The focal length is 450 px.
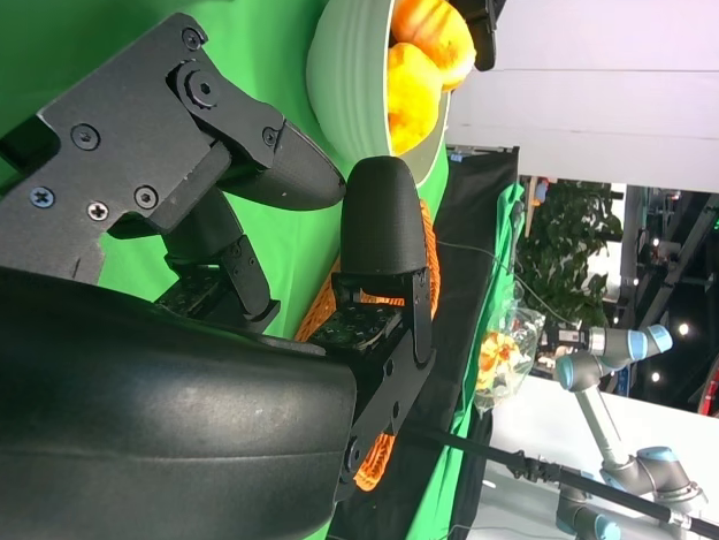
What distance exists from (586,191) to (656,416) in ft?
10.477

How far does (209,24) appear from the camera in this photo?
0.920 feet

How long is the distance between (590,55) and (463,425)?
6.771 feet

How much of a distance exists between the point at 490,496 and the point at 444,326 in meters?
0.892

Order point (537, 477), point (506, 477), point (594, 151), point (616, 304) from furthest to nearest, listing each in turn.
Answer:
point (616, 304) > point (594, 151) > point (506, 477) > point (537, 477)

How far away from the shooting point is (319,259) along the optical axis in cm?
47.4

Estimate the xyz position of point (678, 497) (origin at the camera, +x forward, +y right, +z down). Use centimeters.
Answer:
(143.1, 103.1, 73.7)

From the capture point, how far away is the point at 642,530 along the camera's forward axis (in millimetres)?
1436

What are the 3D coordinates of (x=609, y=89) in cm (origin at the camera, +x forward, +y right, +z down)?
(231.7, 130.7, -94.7)

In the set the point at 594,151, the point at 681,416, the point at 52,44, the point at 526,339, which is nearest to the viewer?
the point at 52,44

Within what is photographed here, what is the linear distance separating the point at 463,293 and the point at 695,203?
5.310m

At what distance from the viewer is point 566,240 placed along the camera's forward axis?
449.4 centimetres

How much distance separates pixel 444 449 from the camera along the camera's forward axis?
35.96 inches

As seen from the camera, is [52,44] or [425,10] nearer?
[52,44]

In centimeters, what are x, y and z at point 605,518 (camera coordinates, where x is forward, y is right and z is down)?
(125.7, 70.0, 70.7)

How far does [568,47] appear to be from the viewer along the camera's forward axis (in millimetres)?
2208

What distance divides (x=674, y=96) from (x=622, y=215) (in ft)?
9.076

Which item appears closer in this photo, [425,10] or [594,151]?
[425,10]

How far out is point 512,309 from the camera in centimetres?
112.2

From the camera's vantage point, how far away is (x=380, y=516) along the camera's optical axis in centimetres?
85.3

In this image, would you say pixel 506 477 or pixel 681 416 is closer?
pixel 506 477

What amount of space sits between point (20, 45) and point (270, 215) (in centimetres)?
21.2

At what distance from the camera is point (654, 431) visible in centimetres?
176.4
